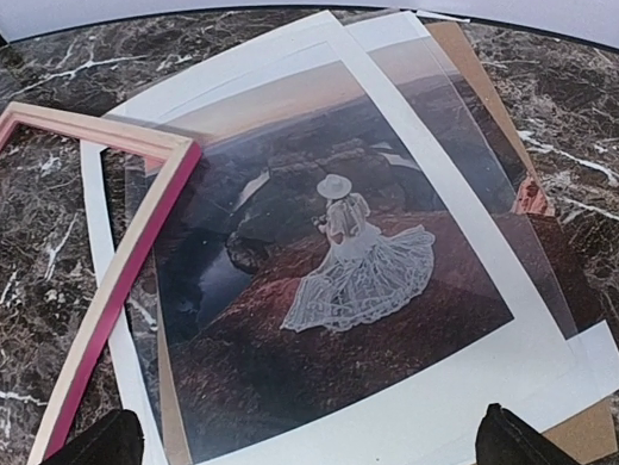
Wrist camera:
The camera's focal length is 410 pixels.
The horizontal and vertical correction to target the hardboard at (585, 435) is 179 millimetres right and 119 millimetres down.
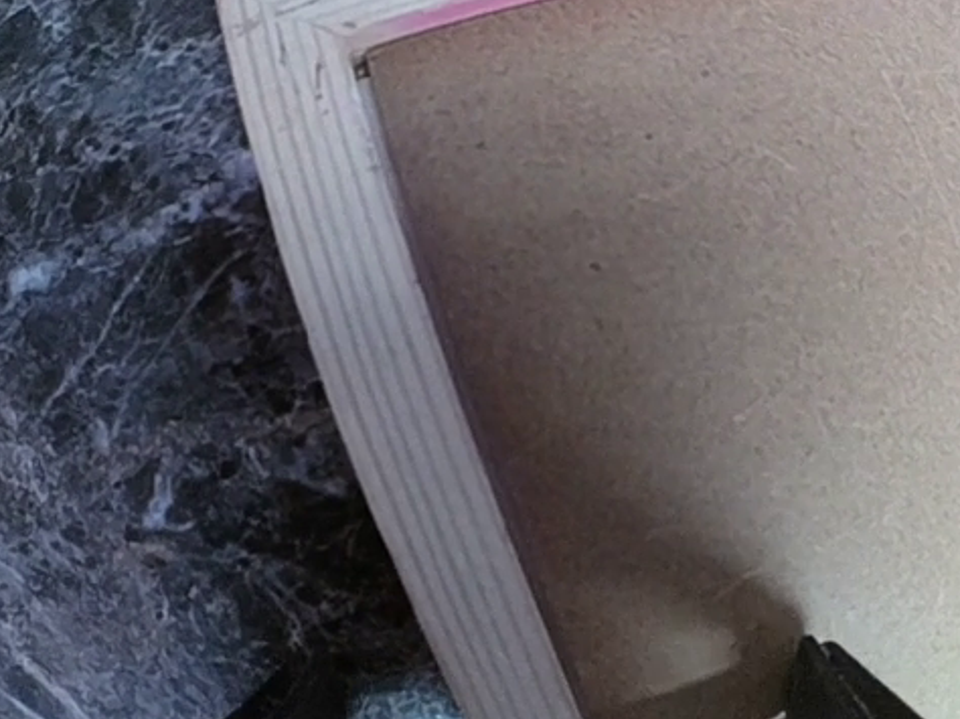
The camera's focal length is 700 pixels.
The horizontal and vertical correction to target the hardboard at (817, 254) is 36 millimetres right and 57 millimetres up.
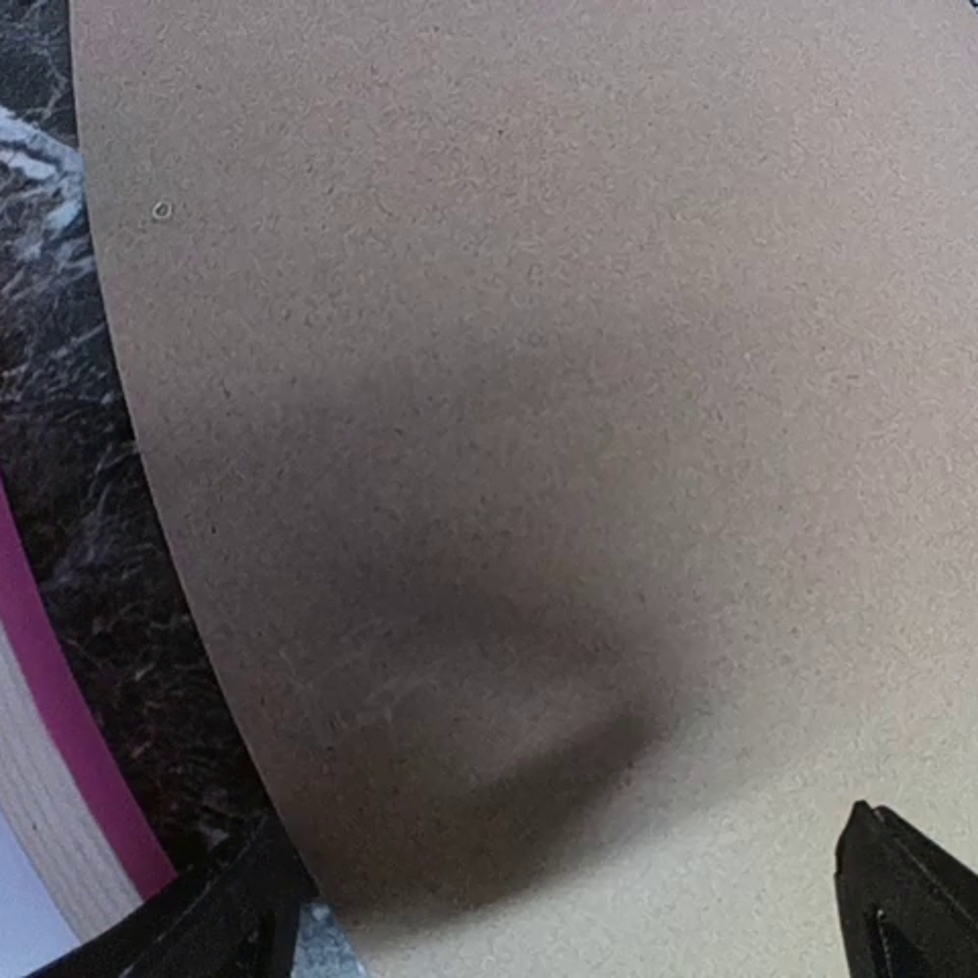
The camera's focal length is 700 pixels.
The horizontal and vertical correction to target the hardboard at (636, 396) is 13 millimetres right and 51 millimetres up.
